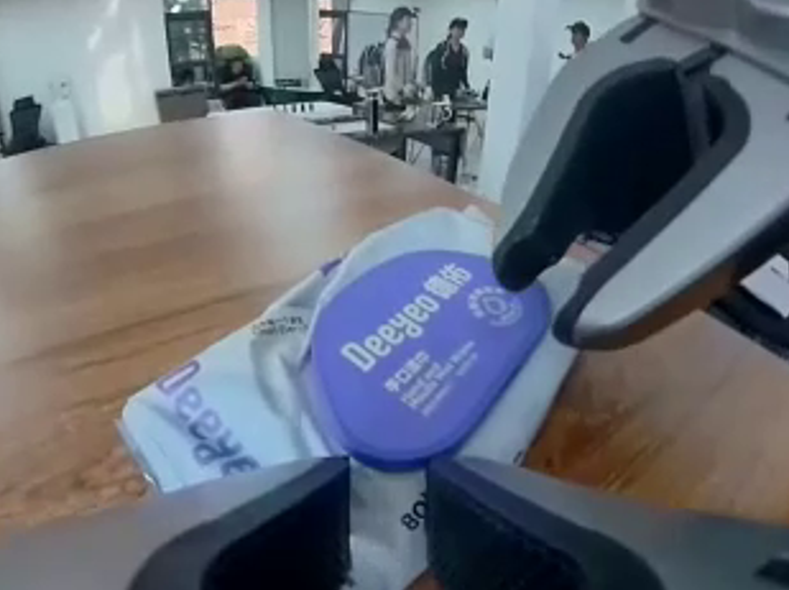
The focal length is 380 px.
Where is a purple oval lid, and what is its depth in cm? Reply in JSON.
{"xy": [414, 351], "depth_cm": 13.5}
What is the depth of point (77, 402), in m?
0.137
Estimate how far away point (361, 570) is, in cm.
8.7
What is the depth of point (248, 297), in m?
0.211
